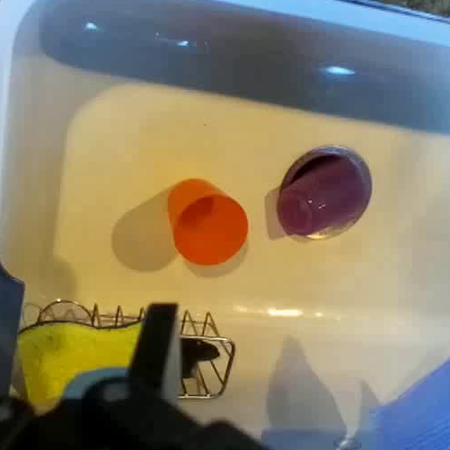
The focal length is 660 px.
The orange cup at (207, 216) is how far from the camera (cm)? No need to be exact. 66 centimetres.
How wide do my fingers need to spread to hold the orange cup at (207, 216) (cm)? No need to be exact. 8 centimetres.
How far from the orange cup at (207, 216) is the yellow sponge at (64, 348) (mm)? 192 millimetres.
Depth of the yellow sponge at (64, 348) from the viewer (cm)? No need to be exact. 57 centimetres.
